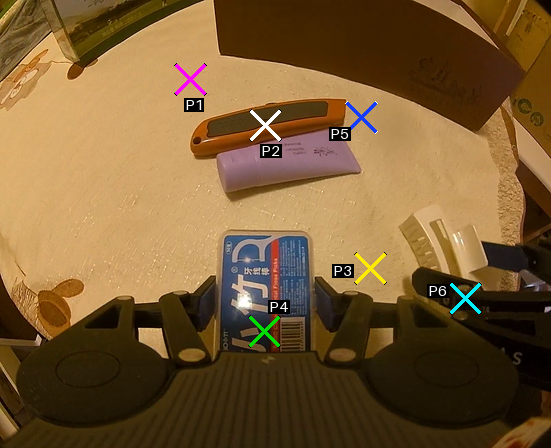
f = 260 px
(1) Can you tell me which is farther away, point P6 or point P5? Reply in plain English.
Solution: Point P5 is the farther one.
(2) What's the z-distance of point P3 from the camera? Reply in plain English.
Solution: Roughly 0.170 m.
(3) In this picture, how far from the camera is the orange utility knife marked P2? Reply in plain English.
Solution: It's about 0.193 m away.
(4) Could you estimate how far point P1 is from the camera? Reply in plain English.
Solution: It's roughly 0.238 m from the lens.
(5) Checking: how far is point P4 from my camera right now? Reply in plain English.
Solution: 0.119 m from the camera.
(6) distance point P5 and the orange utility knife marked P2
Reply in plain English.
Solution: 0.101 m or so.
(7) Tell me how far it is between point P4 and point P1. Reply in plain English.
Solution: 0.251 m
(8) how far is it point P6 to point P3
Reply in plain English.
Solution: I get 0.076 m.
